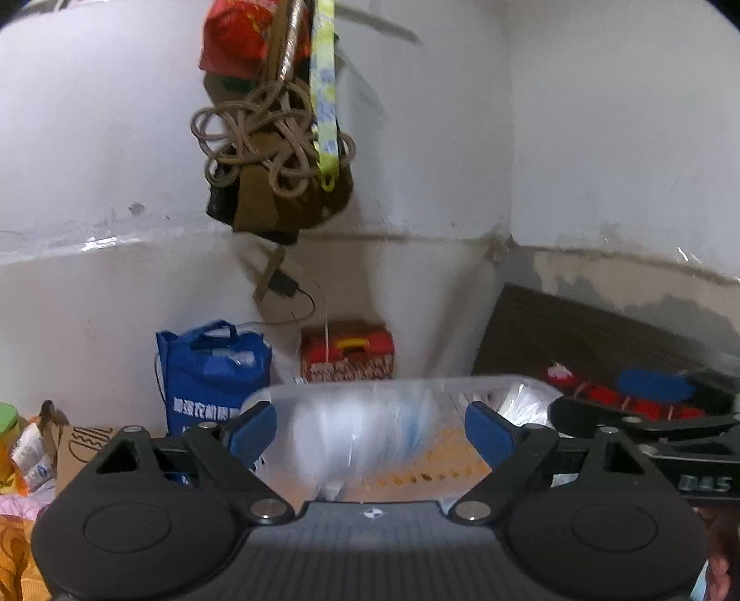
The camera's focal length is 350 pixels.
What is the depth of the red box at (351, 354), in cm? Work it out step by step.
True size ≈ 27.1 cm
Opposite edges: (301, 357), (394, 353)
Size in pixels = √((394 − 301)² + (357 − 353)²) = 93 px
Distance = focal length × true size ÷ size in pixels = 350 × 27.1 ÷ 93 = 102.0 cm
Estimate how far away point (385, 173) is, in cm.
89.9
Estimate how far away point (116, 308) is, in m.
0.631
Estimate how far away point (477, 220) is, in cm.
111.0
